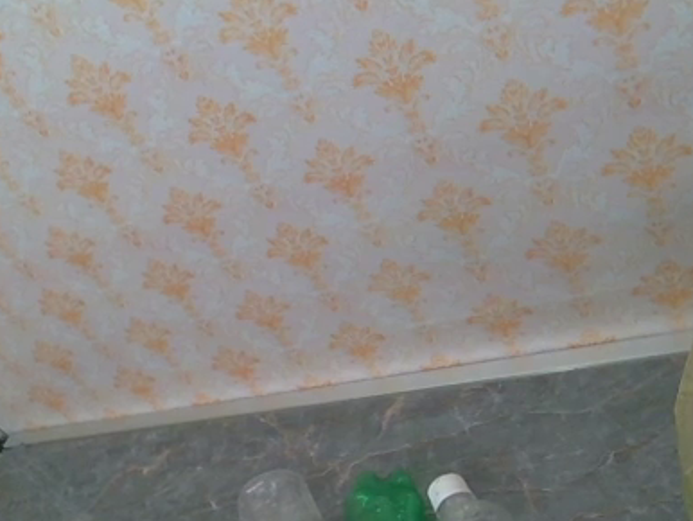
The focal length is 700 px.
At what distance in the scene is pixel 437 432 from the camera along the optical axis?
1.981 ft

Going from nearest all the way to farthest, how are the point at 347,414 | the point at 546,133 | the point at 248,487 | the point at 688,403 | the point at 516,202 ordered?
the point at 688,403
the point at 546,133
the point at 516,202
the point at 248,487
the point at 347,414

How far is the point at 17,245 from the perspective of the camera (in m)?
0.676

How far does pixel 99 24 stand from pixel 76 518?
1.659ft

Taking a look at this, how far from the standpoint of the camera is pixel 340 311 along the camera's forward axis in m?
0.657

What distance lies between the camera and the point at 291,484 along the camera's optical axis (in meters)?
0.570

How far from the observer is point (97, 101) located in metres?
0.546

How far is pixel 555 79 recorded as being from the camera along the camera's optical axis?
467mm

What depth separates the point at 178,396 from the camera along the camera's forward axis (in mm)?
801

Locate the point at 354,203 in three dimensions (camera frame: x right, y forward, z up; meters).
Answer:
(0.007, 0.569, 0.044)

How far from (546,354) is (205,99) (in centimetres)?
35.9

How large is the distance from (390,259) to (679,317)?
0.247 meters

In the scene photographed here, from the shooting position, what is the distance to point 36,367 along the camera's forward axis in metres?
0.818

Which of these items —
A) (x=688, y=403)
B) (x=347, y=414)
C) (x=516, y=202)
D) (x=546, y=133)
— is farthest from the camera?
(x=347, y=414)

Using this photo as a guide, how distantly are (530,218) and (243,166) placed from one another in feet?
0.749

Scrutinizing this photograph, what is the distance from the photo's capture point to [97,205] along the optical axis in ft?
2.037

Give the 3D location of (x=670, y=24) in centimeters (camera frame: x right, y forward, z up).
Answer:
(19.6, 43.0, 14.2)

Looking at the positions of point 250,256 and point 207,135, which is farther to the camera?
point 250,256

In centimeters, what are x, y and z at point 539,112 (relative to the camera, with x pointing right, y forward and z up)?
(13.2, 48.5, 10.0)

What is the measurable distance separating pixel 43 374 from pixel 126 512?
0.218 m

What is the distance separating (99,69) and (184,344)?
1.005 feet

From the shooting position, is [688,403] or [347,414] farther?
[347,414]

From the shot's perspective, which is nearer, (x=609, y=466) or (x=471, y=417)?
(x=609, y=466)
